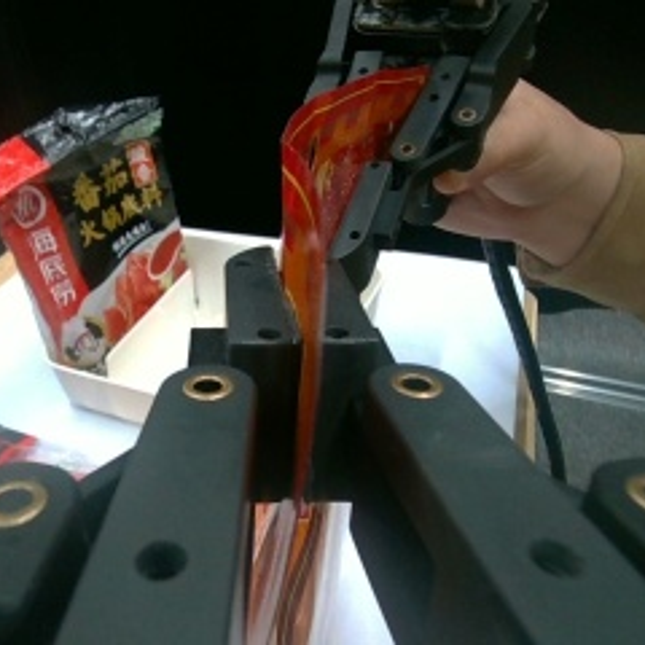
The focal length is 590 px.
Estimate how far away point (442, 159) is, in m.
0.178
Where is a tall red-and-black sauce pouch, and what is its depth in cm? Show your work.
Position in the image: (71, 184)
Opposite edges: (43, 122), (147, 307)
Size in the image = sqrt((147 - 43)^2 + (307 - 122)^2) = 212 px
True size ≈ 15.2 cm
Distance = focal length * true size / size in the image = 590 * 15.2 / 212 = 42.3 cm
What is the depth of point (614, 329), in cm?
147.3
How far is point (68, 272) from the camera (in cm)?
40.7
